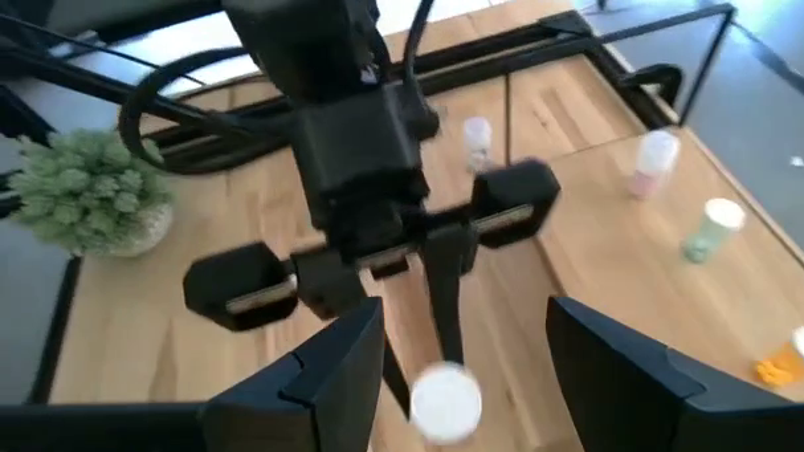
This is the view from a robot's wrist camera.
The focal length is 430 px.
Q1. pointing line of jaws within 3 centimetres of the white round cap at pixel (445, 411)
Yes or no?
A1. No.

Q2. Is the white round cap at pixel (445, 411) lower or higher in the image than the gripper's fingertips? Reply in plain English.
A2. The white round cap at pixel (445, 411) is lower in the image.

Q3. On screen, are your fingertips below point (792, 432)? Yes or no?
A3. No.

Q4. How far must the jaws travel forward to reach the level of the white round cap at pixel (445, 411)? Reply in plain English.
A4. Along where the gripper points, the separation between its tips and the white round cap at pixel (445, 411) is 2.1 centimetres.

